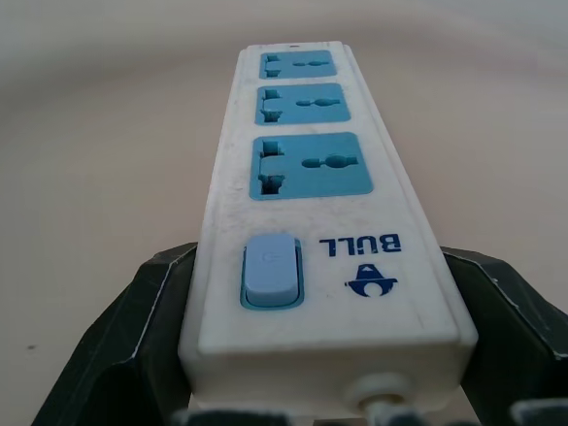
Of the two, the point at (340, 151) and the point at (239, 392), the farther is the point at (340, 151).
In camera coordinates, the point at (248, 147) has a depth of 11.8 centimetres.
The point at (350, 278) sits 7.5 centimetres from the camera.
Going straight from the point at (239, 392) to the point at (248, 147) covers 7.2 centimetres.
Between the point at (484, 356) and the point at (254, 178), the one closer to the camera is the point at (484, 356).
